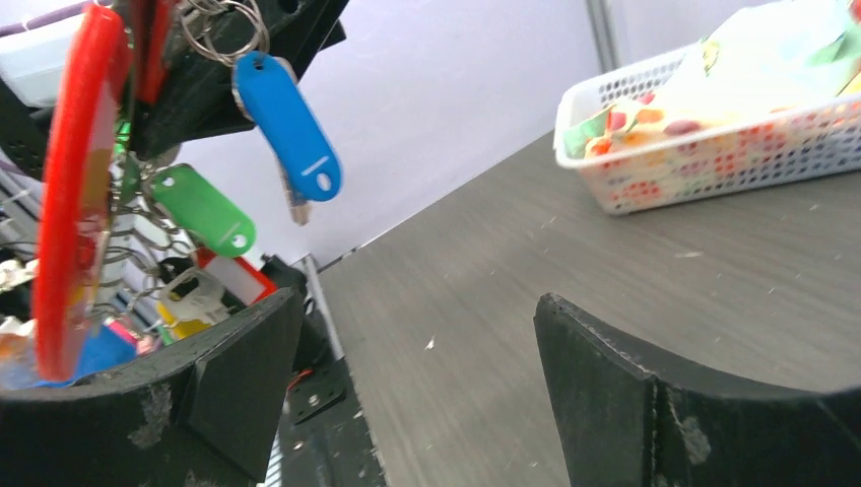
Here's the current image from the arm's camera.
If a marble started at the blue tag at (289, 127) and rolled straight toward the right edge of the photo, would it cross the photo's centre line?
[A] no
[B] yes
[B]
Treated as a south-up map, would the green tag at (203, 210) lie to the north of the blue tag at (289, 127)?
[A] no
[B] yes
[B]
